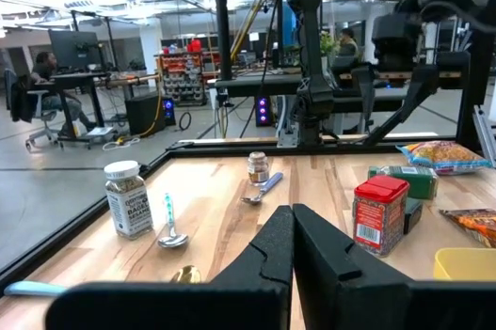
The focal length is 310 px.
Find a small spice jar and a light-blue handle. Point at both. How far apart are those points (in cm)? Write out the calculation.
Small spice jar: pixel (124, 185), depth ≈ 42.5 cm
Light-blue handle: pixel (26, 288), depth ≈ 34.4 cm
Offset in the image plane ≈ 13.5 cm
Depth offset = 42.5 - 34.4 = 8.1 cm
Total distance = √(offset in the image plane² + depth offset²) = √(13.5² + 8.1²) = 15.7 cm
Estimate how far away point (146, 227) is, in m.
0.459
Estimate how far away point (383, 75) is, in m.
0.458
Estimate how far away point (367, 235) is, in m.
0.374
